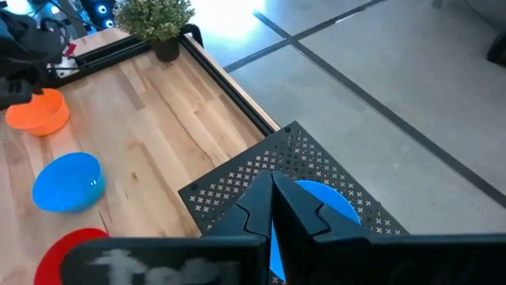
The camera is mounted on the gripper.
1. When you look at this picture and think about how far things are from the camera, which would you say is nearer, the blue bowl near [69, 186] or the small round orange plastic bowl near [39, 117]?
blue bowl
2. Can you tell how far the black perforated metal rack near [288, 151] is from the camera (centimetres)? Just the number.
39.2
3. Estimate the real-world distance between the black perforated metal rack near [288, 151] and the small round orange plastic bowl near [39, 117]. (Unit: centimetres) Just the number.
59.4
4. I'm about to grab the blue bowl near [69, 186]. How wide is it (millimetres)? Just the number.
123
